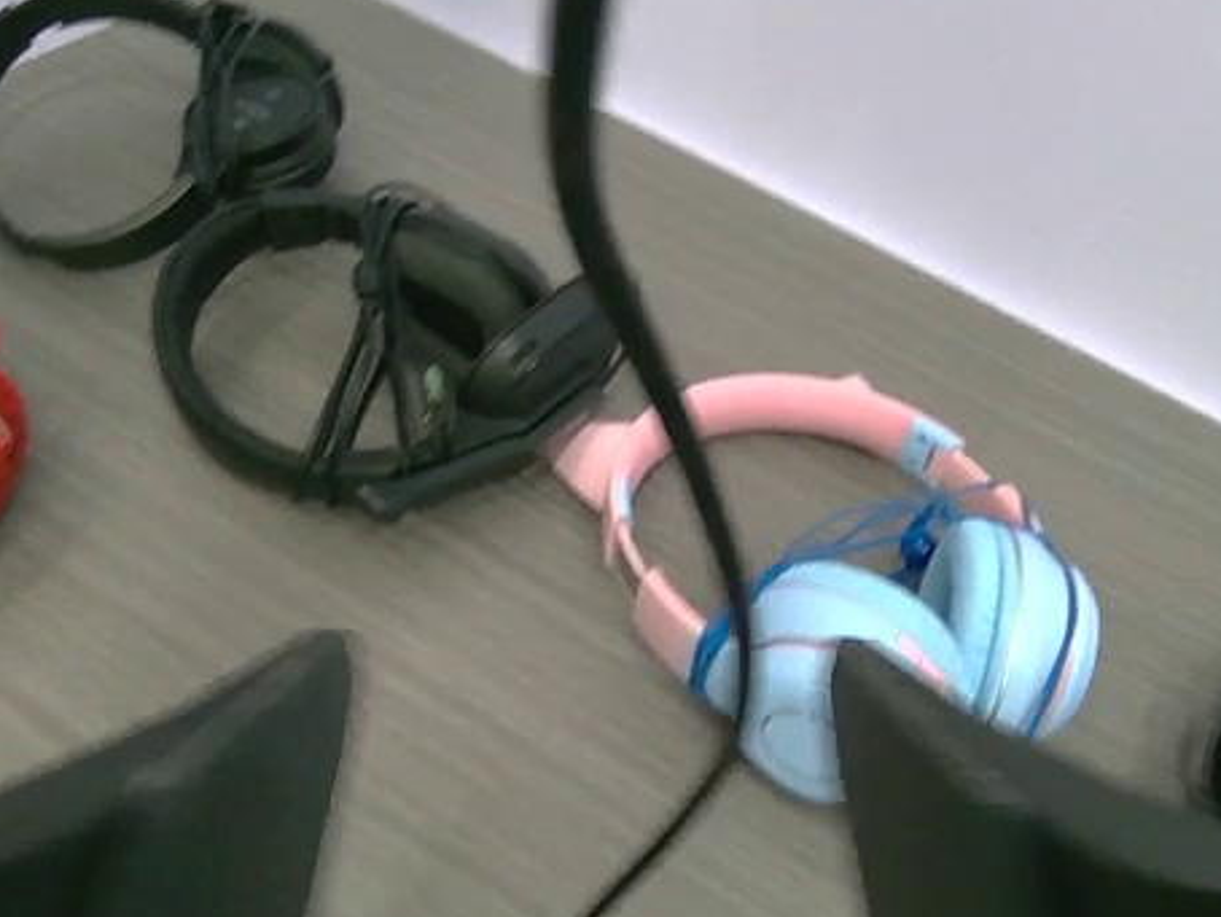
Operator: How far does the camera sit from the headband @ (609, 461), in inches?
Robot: Around 17.4 in
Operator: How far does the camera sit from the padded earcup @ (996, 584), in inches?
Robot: Around 14.6 in
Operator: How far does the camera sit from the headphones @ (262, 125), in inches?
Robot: Around 19.0 in
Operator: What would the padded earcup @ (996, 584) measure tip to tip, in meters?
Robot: Around 0.081 m
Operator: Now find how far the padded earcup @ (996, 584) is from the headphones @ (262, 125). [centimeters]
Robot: Around 37.8 cm
